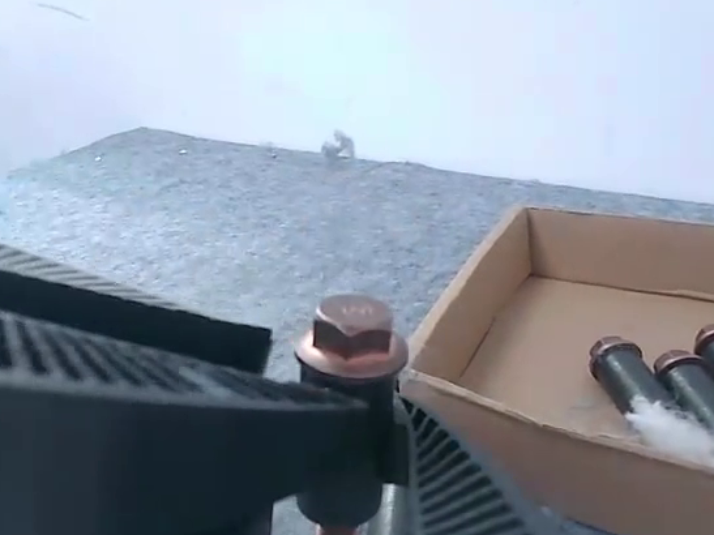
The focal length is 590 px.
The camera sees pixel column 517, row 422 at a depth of 17 centimeters.
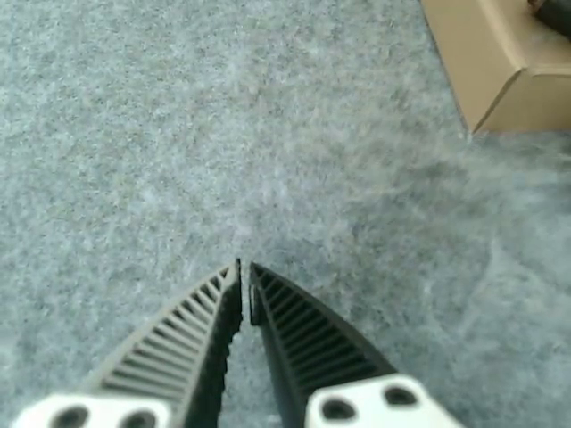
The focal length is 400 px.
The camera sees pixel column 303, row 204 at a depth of 16 centimeters.
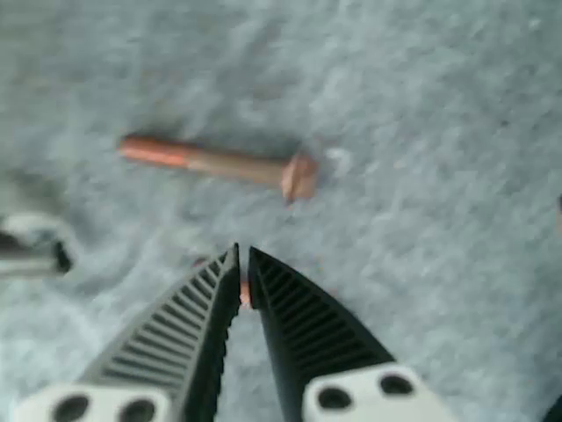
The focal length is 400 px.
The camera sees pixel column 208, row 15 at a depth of 14 centimeters.
